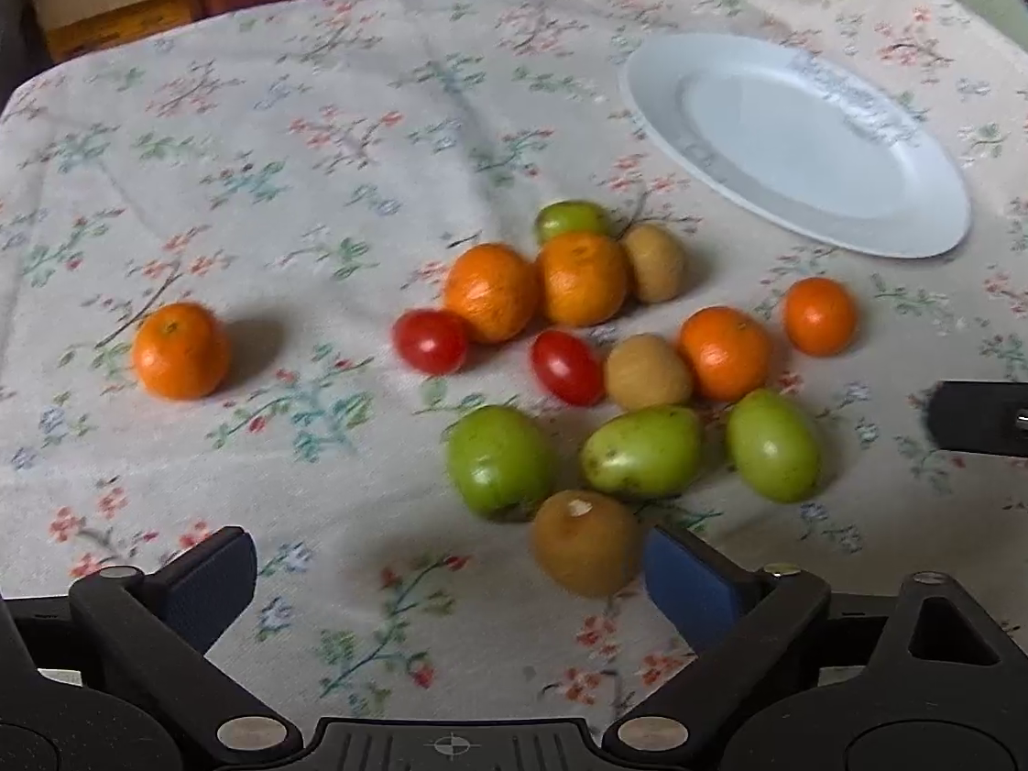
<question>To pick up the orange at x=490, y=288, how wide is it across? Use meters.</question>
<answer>0.031 m.</answer>
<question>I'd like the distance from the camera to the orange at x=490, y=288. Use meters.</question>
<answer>0.217 m.</answer>
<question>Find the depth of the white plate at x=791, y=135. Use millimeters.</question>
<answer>328 mm.</answer>
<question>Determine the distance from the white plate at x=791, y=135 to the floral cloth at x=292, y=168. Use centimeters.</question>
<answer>26.2 cm.</answer>
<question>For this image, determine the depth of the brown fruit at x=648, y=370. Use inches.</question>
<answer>8.1 in.</answer>
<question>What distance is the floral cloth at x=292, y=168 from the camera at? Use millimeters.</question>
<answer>297 mm.</answer>
